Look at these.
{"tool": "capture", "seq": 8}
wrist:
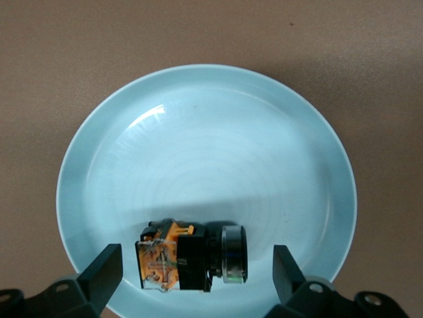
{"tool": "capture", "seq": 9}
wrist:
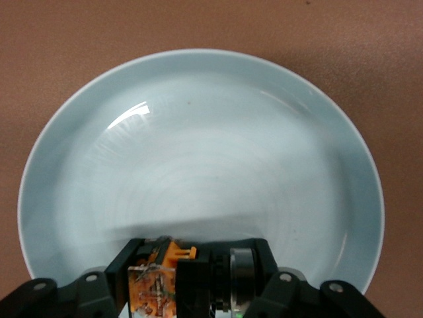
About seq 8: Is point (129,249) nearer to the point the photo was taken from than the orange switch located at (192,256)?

no

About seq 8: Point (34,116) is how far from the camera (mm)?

Looks like 165mm.

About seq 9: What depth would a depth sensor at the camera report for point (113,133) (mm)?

Around 133mm.

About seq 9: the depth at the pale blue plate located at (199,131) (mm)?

Looks like 132mm.

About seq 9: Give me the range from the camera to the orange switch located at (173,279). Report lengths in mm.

Somewhere near 123mm.

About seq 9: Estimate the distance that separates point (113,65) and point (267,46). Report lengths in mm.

roughly 78mm

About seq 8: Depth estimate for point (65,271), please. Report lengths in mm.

Its depth is about 193mm.

